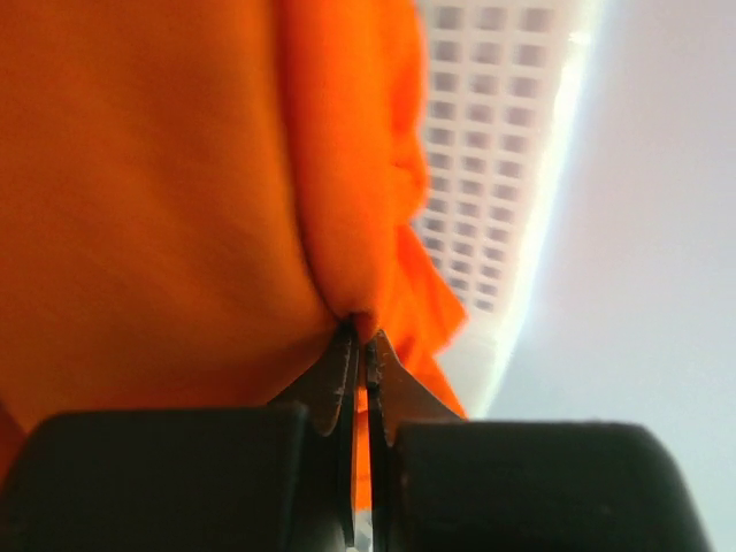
the point at <343, 147> distance to camera: 5 inches
the point at <710, 254> depth estimate: 7 inches
closest to lens, the point at <396, 401> or the point at <128, 284>: The point at <396, 401>
